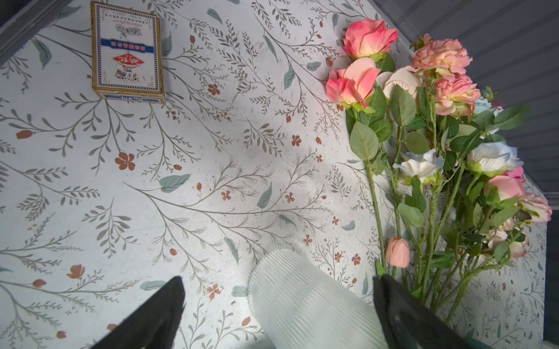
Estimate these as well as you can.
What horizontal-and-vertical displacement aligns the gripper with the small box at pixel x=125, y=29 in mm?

Left by 158 mm, up by 123 mm

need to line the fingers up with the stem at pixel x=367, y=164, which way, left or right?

Right

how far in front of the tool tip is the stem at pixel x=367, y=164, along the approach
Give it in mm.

233 mm

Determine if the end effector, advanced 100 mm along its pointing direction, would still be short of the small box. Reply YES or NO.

YES

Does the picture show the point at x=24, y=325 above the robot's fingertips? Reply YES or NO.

NO

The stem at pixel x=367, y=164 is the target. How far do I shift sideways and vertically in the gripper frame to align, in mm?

Right by 149 mm, down by 42 mm

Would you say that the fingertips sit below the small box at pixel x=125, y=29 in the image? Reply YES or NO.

YES

